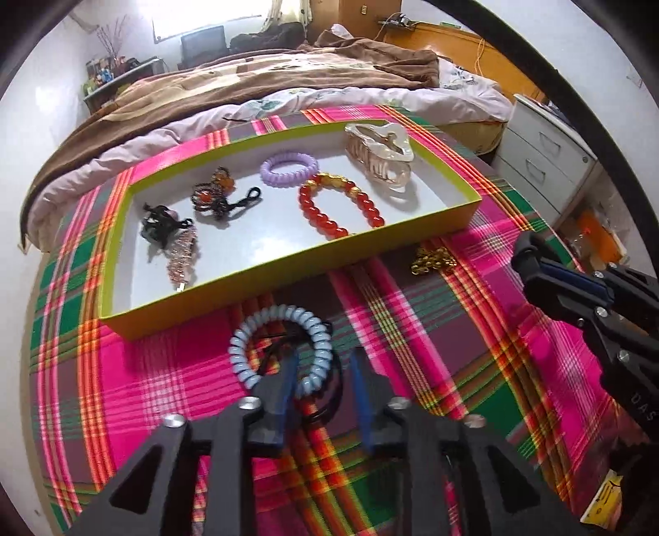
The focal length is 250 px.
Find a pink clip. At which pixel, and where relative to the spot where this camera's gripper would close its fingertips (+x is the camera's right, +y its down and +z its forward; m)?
(181,255), offset (-0.105, -0.058, 0.030)

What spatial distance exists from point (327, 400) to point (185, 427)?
0.251 ft

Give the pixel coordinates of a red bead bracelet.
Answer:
(337, 205)

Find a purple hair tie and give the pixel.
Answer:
[288, 163]

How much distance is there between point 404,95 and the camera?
0.580 metres

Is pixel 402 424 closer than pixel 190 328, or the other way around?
pixel 402 424

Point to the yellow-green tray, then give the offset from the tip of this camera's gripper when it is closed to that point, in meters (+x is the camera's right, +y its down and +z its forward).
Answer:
[246, 285], offset (-0.043, -0.037, 0.004)

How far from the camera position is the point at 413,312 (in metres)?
0.150

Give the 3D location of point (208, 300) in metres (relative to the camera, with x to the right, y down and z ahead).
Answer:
(-0.066, 0.007, 0.131)

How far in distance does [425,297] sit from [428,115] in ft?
2.491

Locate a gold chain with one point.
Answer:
(432, 260)

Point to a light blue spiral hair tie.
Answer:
(236, 351)

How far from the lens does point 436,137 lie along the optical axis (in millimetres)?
288

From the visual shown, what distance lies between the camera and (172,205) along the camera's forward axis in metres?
0.197

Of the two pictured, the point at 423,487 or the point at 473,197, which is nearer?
the point at 423,487

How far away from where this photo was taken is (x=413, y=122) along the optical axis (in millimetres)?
311

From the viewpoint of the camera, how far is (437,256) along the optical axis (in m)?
0.167

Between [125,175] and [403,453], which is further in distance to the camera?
[125,175]

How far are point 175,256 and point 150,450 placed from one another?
0.467 feet

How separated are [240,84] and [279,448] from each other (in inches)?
35.40

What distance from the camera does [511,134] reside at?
25.98 inches

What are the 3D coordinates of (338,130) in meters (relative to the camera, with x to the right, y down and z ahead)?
(0.012, -0.163, 0.225)

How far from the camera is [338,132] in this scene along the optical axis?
0.226 m
